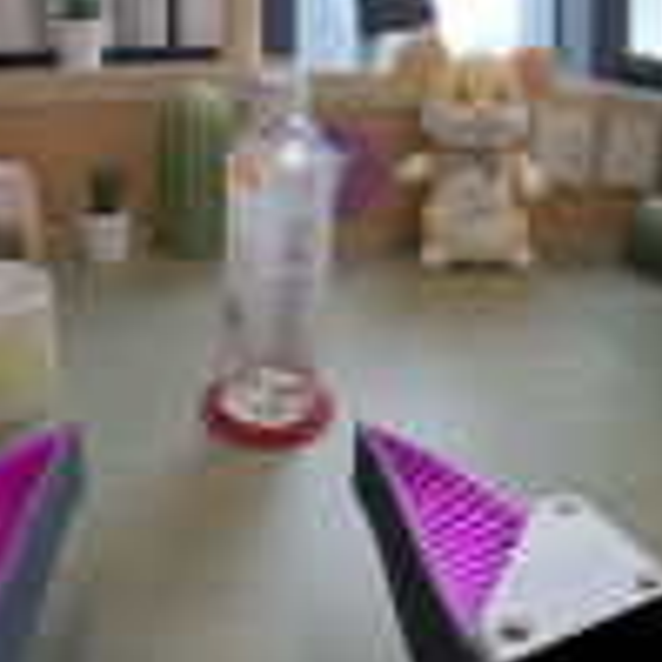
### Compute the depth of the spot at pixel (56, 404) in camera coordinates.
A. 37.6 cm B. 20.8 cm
A

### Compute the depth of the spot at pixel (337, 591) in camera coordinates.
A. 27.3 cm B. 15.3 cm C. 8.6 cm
A

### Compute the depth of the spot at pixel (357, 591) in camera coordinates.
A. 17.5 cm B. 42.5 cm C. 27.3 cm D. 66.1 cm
C

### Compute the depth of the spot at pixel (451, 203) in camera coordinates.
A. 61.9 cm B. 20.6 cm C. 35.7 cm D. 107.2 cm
A

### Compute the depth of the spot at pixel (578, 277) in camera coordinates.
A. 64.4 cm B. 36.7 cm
A

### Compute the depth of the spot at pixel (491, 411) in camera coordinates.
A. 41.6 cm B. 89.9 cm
A

